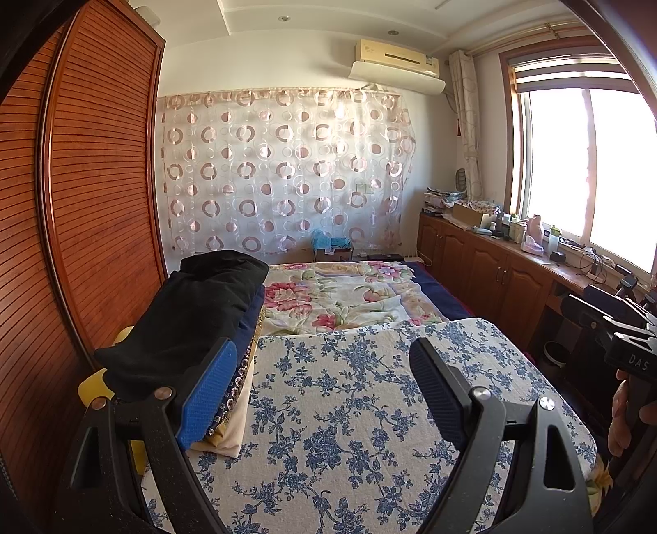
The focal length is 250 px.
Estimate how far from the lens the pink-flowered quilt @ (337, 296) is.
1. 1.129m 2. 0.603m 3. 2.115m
1.
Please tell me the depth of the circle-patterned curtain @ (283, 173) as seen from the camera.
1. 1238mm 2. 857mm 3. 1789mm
3.
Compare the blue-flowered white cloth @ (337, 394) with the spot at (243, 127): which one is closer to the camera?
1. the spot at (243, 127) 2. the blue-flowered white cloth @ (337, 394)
2.
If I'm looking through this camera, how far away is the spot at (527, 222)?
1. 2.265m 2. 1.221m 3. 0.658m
2.
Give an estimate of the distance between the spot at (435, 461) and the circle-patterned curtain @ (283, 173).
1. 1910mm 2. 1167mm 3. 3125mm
1.
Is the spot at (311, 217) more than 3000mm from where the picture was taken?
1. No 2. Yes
1.
